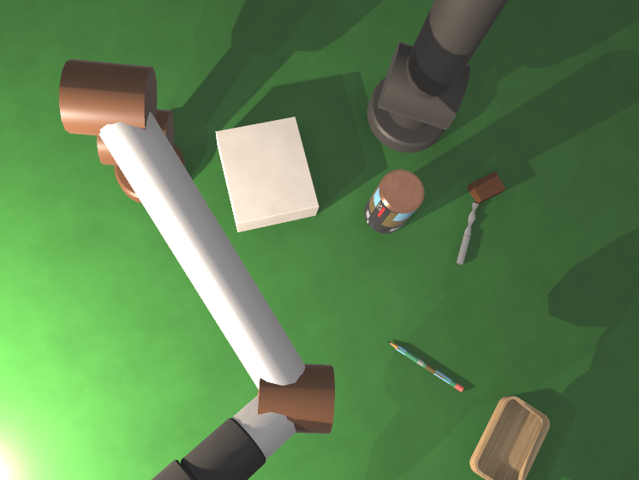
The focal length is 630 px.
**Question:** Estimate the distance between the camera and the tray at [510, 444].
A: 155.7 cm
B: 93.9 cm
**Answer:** B

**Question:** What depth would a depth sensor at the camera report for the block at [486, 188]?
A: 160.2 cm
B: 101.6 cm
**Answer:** B

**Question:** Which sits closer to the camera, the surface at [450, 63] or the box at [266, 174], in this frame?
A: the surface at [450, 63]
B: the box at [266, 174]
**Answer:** A

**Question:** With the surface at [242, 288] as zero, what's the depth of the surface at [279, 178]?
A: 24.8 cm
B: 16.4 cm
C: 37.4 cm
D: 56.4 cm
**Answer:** A

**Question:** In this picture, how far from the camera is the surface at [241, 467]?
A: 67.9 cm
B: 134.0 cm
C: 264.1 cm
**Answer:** A

